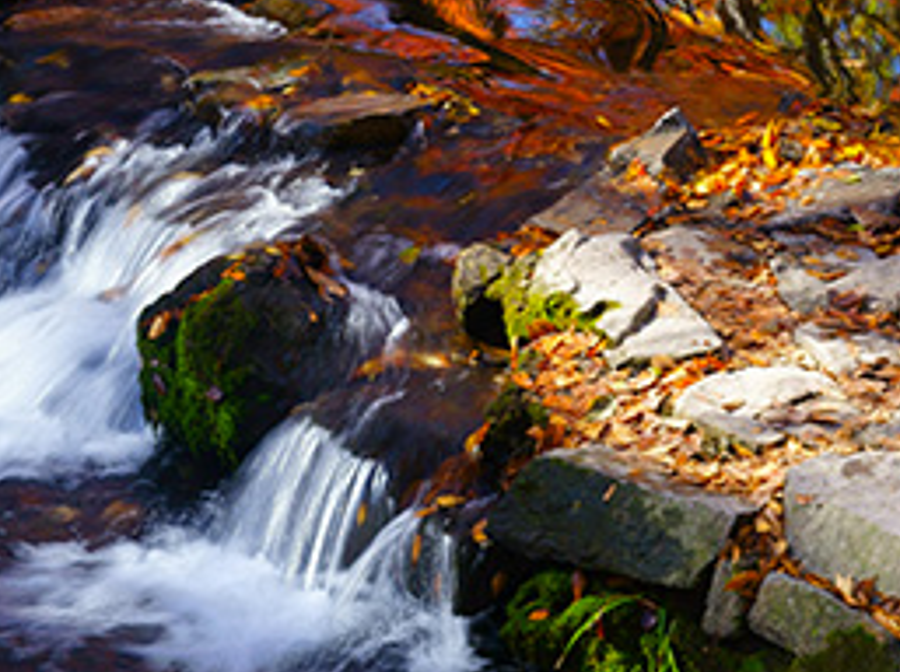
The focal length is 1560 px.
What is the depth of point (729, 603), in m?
3.91
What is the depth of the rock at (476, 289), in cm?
517.8
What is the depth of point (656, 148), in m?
5.82
